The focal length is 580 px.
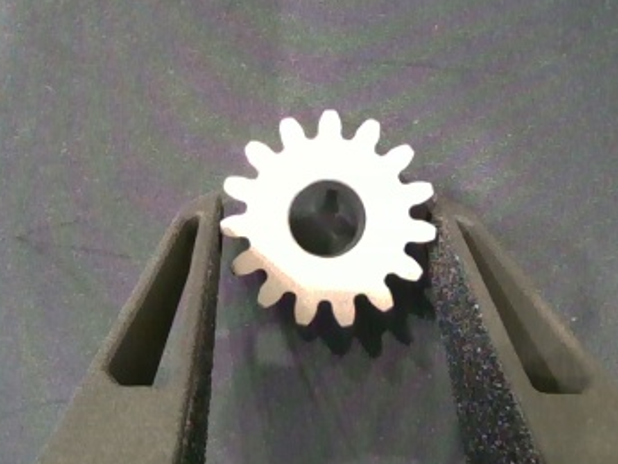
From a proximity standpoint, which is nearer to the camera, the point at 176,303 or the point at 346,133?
the point at 176,303

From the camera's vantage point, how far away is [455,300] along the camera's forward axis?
0.345 feet

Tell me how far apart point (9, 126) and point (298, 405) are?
97 mm

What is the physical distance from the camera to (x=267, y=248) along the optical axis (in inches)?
4.36

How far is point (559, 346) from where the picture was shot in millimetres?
86

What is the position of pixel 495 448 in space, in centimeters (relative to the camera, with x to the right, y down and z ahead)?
(2.6, 3.1, 8.5)

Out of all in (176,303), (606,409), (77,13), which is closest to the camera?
(606,409)

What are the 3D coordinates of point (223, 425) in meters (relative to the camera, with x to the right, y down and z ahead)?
(-0.021, 0.047, 0.139)

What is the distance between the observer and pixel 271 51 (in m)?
0.14

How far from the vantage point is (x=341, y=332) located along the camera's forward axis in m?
0.14

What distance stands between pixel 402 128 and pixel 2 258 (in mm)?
101

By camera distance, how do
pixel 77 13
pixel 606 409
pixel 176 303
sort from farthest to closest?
pixel 77 13 → pixel 176 303 → pixel 606 409

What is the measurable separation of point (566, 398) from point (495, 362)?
0.01 meters

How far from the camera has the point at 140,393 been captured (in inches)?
2.85

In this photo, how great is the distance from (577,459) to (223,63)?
10.8 centimetres

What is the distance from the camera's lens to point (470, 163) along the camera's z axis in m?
0.14

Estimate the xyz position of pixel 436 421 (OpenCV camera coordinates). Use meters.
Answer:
(0.030, 0.045, 0.140)

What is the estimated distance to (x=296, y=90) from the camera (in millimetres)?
138

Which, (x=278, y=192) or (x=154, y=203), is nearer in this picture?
(x=278, y=192)

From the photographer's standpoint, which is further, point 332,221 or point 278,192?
point 332,221

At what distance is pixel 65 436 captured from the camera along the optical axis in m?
0.07

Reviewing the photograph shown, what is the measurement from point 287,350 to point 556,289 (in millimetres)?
65

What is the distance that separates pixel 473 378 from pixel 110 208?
0.298ft
